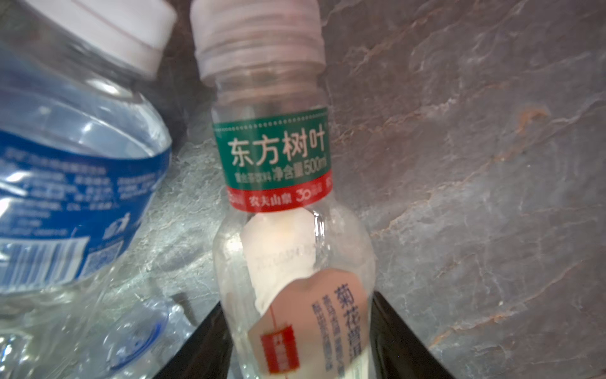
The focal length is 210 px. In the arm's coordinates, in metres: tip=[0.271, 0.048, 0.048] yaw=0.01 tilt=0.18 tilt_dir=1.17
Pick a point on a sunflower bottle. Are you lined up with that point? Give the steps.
Sunflower bottle: pixel (278, 157)
Spot straight below the gripper: (297, 305)
Gap right in the picture ≈ -0.006 m
Gap up in the picture ≈ 0.065 m
Picture right, in the arm's axes = (cos(yaw), sin(yaw)) = (cos(0.01), sin(0.01)) = (1.000, 0.010)
Picture up, in the arm's axes = (-sin(yaw), cos(yaw)) = (-0.010, 1.000)
Move = gap right × picture right + gap up × picture up = -0.006 × (1.000, 0.010) + 0.065 × (-0.010, 1.000) = (-0.007, 0.065) m
New position = tip + move = (0.271, 0.048) + (-0.007, 0.065) = (0.264, 0.113) m
Distance to move = √((-0.007)² + 0.065²) = 0.065 m
Lined up (within 0.02 m)? 0.065 ≥ 0.02, so no
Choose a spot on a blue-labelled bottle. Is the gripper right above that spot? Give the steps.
Blue-labelled bottle: pixel (75, 183)
Spot straight below the gripper: (297, 305)
Gap right in the picture ≈ -0.059 m
Gap up in the picture ≈ 0.060 m
Picture right, in the arm's axes = (cos(yaw), sin(yaw)) = (cos(0.01), sin(0.01)) = (1.000, 0.010)
Picture up, in the arm's axes = (-sin(yaw), cos(yaw)) = (-0.010, 1.000)
Move = gap right × picture right + gap up × picture up = -0.059 × (1.000, 0.010) + 0.060 × (-0.010, 1.000) = (-0.060, 0.059) m
New position = tip + move = (0.271, 0.048) + (-0.060, 0.059) = (0.211, 0.107) m
Distance to move = √((-0.060)² + 0.059²) = 0.084 m
Lined up (within 0.02 m)? 0.084 ≥ 0.02, so no
